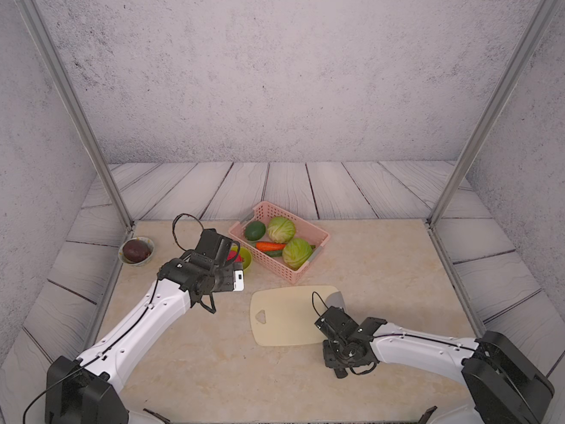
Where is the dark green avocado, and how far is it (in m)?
(254, 231), 1.145 m
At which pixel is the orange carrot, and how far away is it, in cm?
(261, 246), 112.1 cm
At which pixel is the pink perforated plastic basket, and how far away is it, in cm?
(274, 268), 104.9 cm
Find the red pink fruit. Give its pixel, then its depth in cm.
(239, 259), 104.2 cm
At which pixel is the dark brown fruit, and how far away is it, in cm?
(134, 250), 106.5 cm
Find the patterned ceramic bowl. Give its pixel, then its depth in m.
(139, 250), 1.067 m
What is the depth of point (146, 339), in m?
0.479
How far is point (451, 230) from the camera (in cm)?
119.1
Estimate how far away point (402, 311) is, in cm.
98.9
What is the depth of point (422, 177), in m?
1.128
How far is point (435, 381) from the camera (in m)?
0.854
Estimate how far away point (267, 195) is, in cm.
118.1
